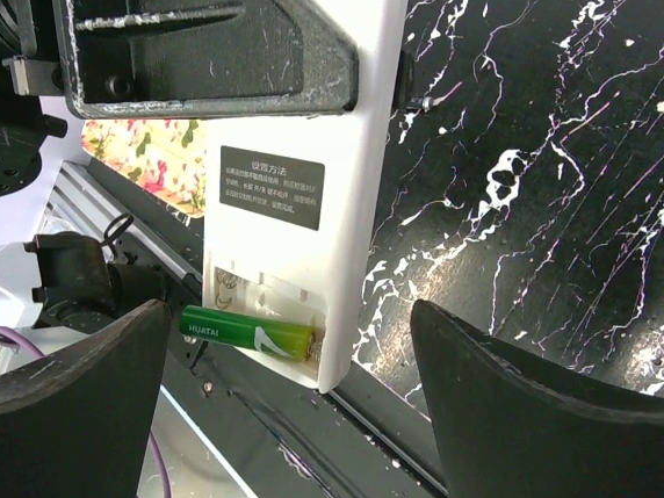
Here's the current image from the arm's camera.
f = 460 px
How far apart are the jaw tips and the remote seen at (298, 180)?
Answer: About 5.0cm.
